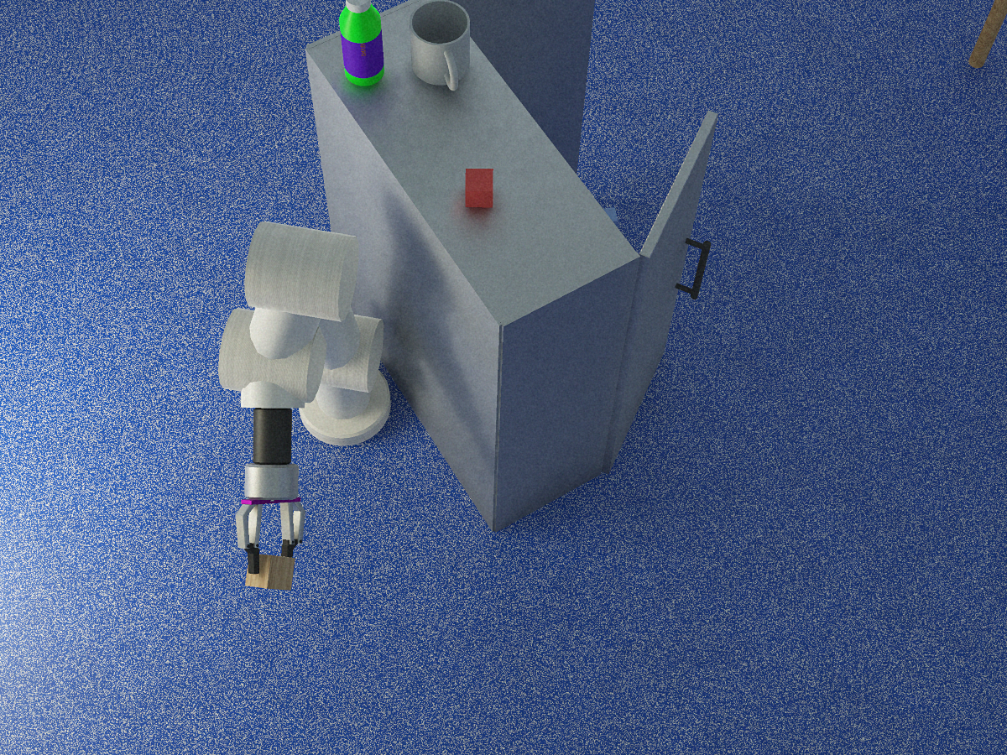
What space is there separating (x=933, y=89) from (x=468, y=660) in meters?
1.353

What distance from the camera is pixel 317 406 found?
233.1cm

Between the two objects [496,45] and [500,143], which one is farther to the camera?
[496,45]

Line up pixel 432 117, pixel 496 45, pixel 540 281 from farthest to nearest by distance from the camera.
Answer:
pixel 496 45
pixel 432 117
pixel 540 281

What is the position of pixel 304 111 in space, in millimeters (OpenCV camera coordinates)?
(-353, -470, 2652)

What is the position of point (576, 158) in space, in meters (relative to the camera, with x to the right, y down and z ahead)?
(0.119, -0.359, 2.450)

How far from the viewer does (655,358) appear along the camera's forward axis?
233.4cm

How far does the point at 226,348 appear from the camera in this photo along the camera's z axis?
1959 mm

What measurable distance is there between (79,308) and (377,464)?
56.9 cm

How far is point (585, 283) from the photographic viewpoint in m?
1.765

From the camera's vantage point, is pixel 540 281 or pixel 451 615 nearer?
pixel 540 281

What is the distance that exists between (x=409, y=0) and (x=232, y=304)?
2.273ft

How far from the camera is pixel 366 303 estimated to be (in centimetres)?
231.1

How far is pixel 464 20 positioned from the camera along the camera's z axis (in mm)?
1878

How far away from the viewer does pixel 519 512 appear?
2.259 metres

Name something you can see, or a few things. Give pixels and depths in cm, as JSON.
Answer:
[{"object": "cube", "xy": [273, 573], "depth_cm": 198.2}, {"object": "block", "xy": [479, 188], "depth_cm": 178.9}]

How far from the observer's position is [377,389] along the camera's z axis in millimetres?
2347

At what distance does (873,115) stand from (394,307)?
1.035 meters
